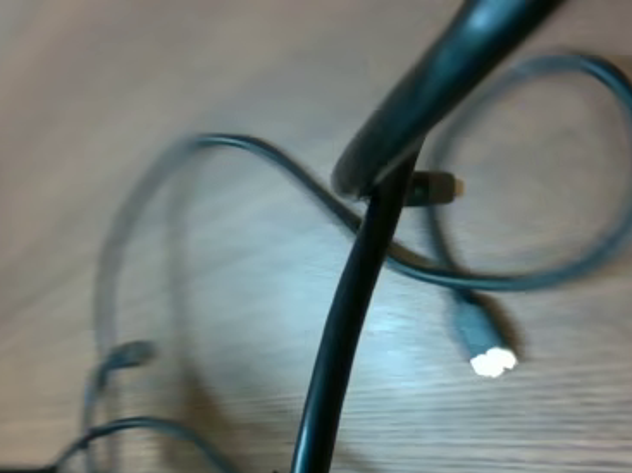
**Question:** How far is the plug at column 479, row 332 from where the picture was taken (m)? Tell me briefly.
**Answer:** The distance between the lens and the plug at column 479, row 332 is 0.203 m.

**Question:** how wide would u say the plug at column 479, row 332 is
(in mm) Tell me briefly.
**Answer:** The real width of the plug at column 479, row 332 is roughly 15 mm.

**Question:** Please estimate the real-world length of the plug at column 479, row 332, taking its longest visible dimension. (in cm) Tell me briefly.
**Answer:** Tip to tip, the plug at column 479, row 332 measures about 3.4 cm.

